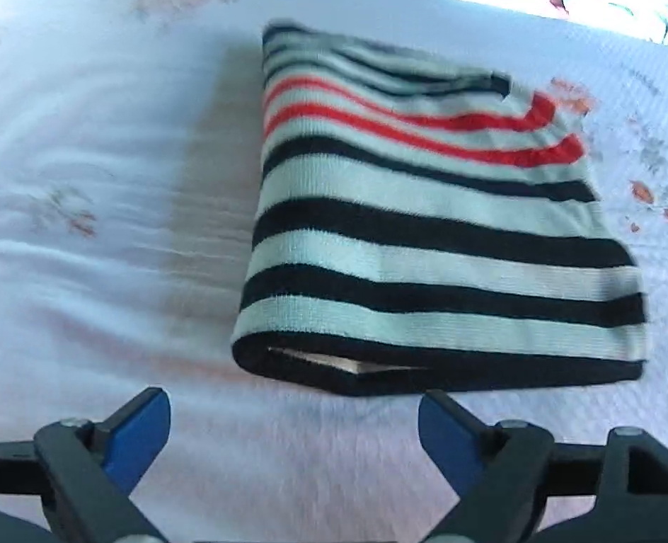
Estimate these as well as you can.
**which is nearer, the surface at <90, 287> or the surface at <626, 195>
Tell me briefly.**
The surface at <90, 287>, by the look of it.

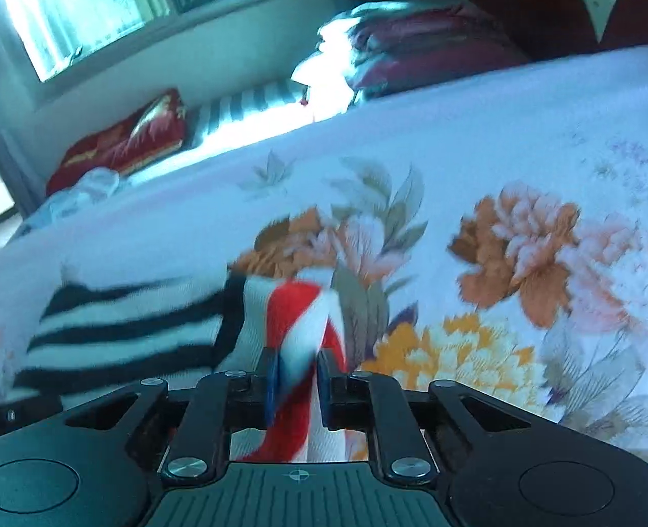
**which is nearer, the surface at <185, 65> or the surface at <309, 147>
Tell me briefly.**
The surface at <309, 147>, by the look of it.

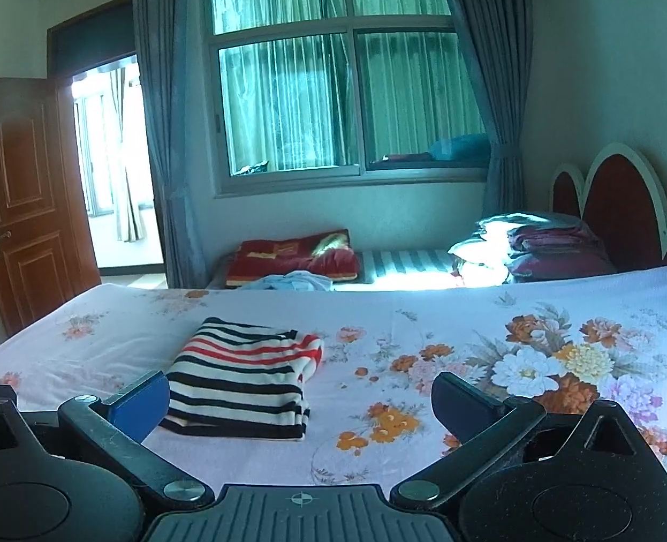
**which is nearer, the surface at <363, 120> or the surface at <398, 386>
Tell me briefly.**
The surface at <398, 386>, by the look of it.

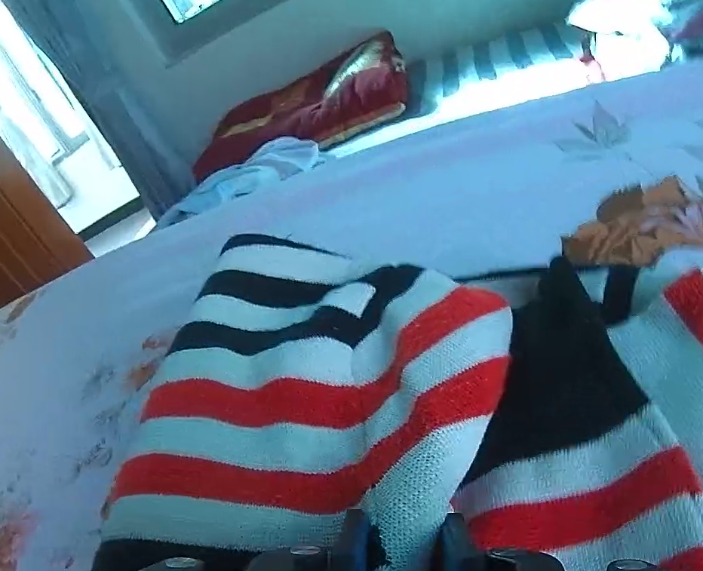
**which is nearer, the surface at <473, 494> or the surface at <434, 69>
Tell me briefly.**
The surface at <473, 494>, by the look of it.

